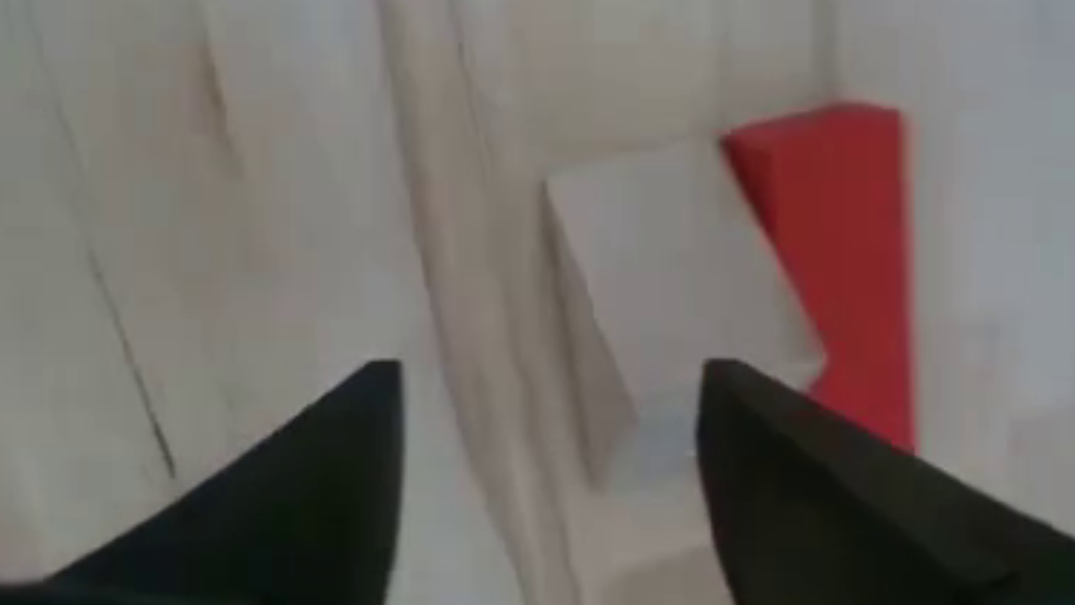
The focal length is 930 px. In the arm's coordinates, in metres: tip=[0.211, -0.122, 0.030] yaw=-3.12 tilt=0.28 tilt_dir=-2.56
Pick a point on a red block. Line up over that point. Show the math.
Red block: at (832, 253)
Spot straight below the gripper: (480, 314)
Gap right in the picture ≈ 0.051 m
Gap up in the picture ≈ 0.010 m
Picture right, in the arm's axes = (cos(yaw), sin(yaw)) = (cos(-3.12), sin(-3.12)) = (-1.000, -0.022)
Picture up, in the arm's axes = (-sin(yaw), cos(yaw)) = (0.022, -1.000)
Move = gap right * picture right + gap up * picture up = 0.051 * (-1.000, -0.022) + 0.010 * (0.022, -1.000) = (-0.051, -0.011) m
Target = tip + move = (0.211, -0.122) + (-0.051, -0.011) = (0.160, -0.133) m
Length of the move = sqrt((-0.051)^2 + (-0.011)^2) = 0.052 m
Lined up already (within 0.02 m)? 0.052 >= 0.02, so no
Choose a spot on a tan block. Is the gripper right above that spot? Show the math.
Tan block: at (669, 308)
Spot straight below the gripper: (480, 314)
Gap right in the picture ≈ 0.025 m
Gap up in the picture ≈ 0.003 m
Picture right, in the arm's axes = (cos(yaw), sin(yaw)) = (cos(-3.12), sin(-3.12)) = (-1.000, -0.022)
Picture up, in the arm's axes = (-sin(yaw), cos(yaw)) = (0.022, -1.000)
Move = gap right * picture right + gap up * picture up = 0.025 * (-1.000, -0.022) + 0.003 * (0.022, -1.000) = (-0.025, -0.004) m
Target = tip + move = (0.211, -0.122) + (-0.025, -0.004) = (0.186, -0.126) m
Length of the move = sqrt((-0.025)^2 + (-0.004)^2) = 0.025 m
Lined up (within 0.02 m)? 0.025 >= 0.02, so no
